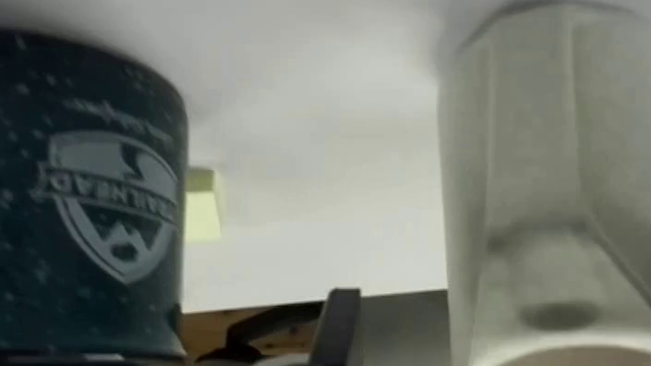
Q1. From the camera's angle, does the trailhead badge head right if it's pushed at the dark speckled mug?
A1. No

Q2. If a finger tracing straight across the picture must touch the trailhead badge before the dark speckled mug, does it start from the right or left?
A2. Right

